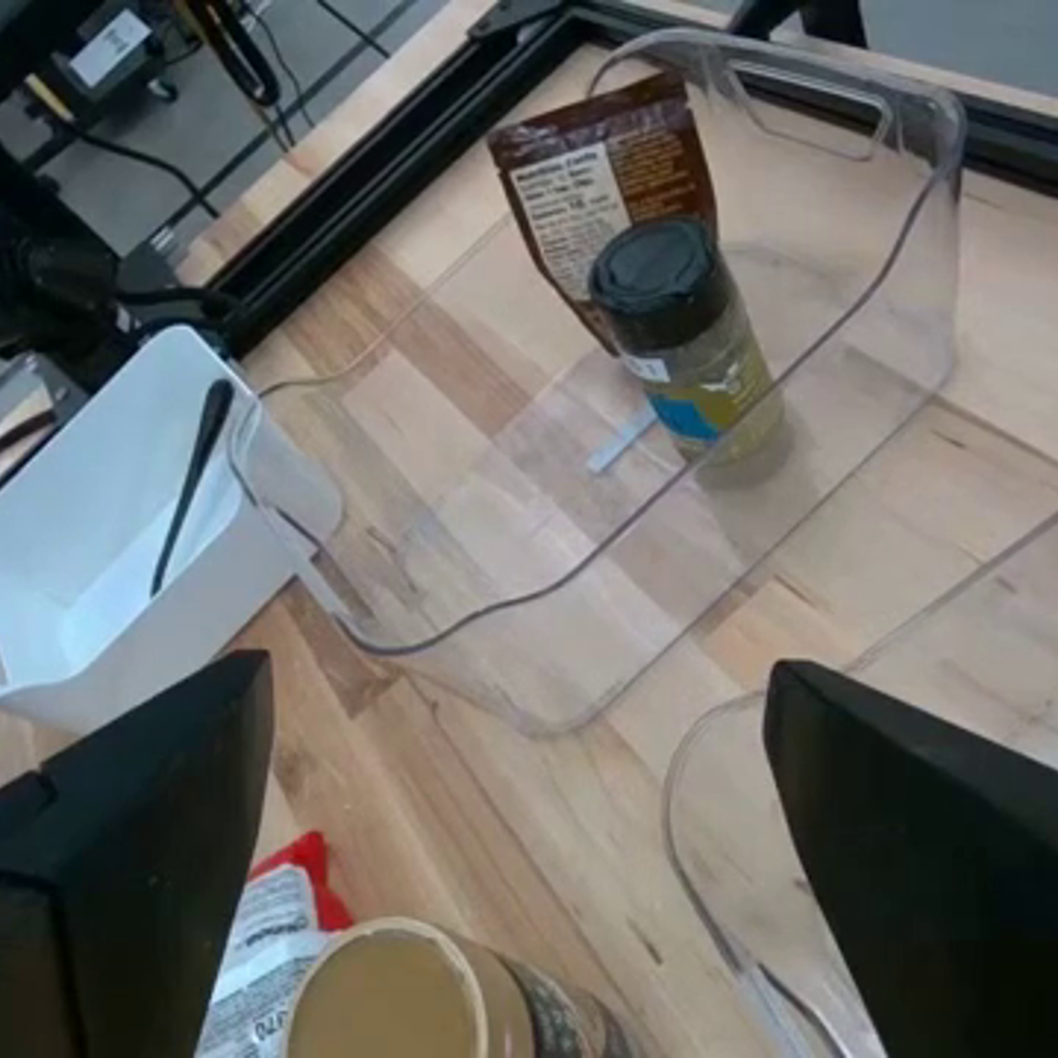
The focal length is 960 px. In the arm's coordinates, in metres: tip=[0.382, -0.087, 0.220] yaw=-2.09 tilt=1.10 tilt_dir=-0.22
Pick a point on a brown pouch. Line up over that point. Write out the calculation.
Brown pouch: pixel (601, 163)
Where the gripper would land: (883, 1034)
Gap right in the image ≈ -0.006 m
Gap up in the image ≈ 0.282 m
Image right, in the arm's axes = (cos(yaw), sin(yaw)) = (cos(-2.09), sin(-2.09)) = (-0.496, -0.868)
Image up, in the arm's axes = (-sin(yaw), cos(yaw)) = (0.868, -0.496)
Move = gap right * image right + gap up * image up = -0.006 * (-0.496, -0.868) + 0.282 * (0.868, -0.496) = (0.248, -0.135) m
Goal = tip + move = (0.382, -0.087) + (0.248, -0.135) = (0.630, -0.222) m
Distance to move = sqrt(0.248^2 + (-0.135)^2) = 0.282 m
Lined up before the move (within 0.02 m)? 0.282 >= 0.02, so no
